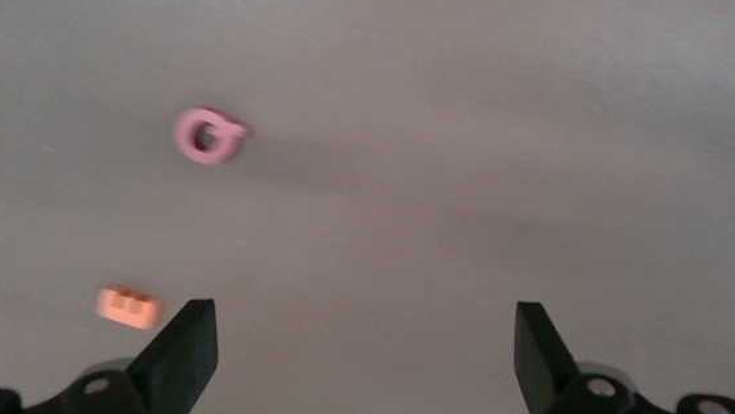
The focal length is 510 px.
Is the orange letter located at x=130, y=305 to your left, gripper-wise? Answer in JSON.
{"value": true}
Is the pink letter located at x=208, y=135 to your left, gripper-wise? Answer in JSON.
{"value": true}
